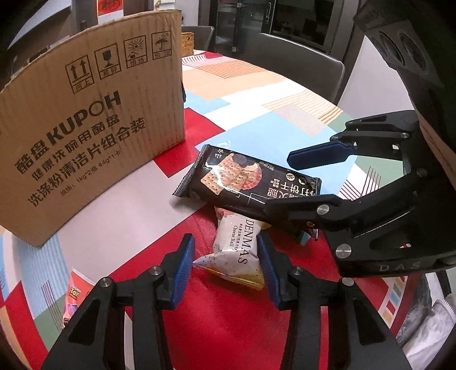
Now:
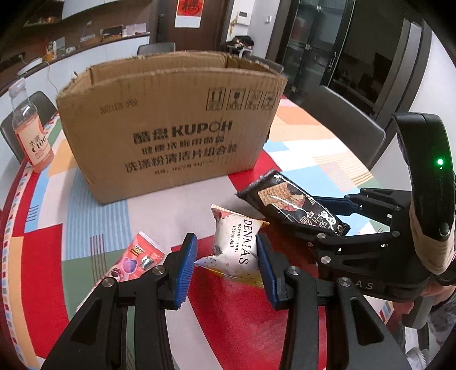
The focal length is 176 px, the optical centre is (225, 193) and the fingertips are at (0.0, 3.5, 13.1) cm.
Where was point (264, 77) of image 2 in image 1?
[139, 16]
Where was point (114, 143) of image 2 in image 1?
[8, 184]
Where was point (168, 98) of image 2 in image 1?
[27, 107]
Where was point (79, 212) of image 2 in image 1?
[28, 263]
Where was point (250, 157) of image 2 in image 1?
[171, 127]
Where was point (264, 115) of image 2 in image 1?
[163, 65]
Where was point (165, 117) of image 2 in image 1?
[34, 128]
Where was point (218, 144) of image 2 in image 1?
[114, 127]
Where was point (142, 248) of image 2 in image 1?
[78, 288]
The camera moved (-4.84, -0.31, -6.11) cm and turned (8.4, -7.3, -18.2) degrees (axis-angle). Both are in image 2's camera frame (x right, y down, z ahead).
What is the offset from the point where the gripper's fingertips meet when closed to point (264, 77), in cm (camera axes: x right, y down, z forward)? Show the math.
In image 1: (139, 16)
Lens distortion: too large to triangulate
Estimated depth ≈ 14.2 cm
Right of the camera ≈ 3.9 cm
Down from the camera ≈ -11.5 cm
Offset = (right, down, depth) - fingertips = (3.9, -11.5, 14.2) - (0.0, 3.5, 13.1) = (3.9, -15.0, 1.1) cm
Between the fingers? no
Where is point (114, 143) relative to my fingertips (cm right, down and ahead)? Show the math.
In image 1: (8, 184)
Lens distortion: too large to triangulate
Estimated depth ≈ 13.4 cm
Right of the camera ≈ -10.2 cm
Down from the camera ≈ -4.6 cm
Offset = (right, down, depth) - fingertips = (-10.2, -4.6, 13.4) - (0.0, 3.5, 13.1) = (-10.2, -8.1, 0.3) cm
Between the fingers? no
